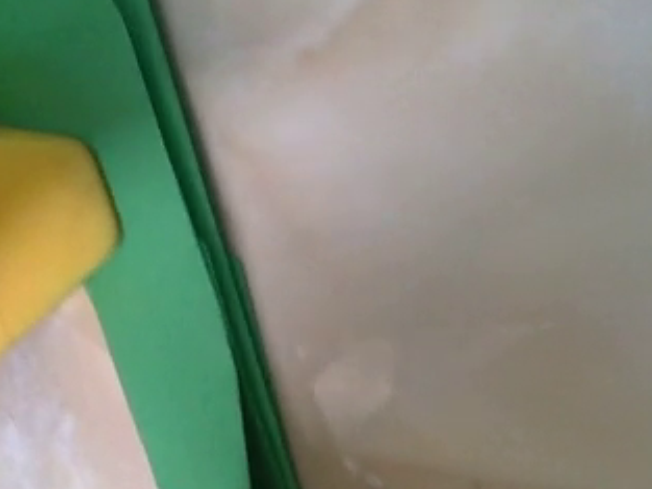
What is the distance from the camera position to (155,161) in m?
0.089

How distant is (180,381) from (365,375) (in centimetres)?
3.0

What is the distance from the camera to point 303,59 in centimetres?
7.3

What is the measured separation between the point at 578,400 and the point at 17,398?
0.396ft

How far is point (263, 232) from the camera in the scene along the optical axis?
8.3 cm

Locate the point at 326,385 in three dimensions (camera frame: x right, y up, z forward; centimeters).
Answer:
(0.0, -1.4, 8.2)

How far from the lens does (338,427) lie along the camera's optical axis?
0.082m

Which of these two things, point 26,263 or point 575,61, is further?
point 26,263

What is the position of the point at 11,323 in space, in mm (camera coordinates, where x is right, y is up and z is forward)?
(-35, -9, 89)

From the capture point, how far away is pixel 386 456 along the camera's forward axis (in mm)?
77

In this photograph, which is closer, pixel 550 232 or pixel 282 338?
pixel 550 232

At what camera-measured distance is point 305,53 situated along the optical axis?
73 millimetres

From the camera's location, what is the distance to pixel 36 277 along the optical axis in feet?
0.291

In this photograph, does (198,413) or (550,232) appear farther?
(198,413)

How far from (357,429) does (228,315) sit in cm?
2.0

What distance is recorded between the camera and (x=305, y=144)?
0.249ft

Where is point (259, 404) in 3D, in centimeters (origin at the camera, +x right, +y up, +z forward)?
(-0.7, -1.8, 8.9)

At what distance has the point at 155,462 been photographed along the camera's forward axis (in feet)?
0.358

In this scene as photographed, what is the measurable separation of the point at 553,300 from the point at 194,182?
42 mm
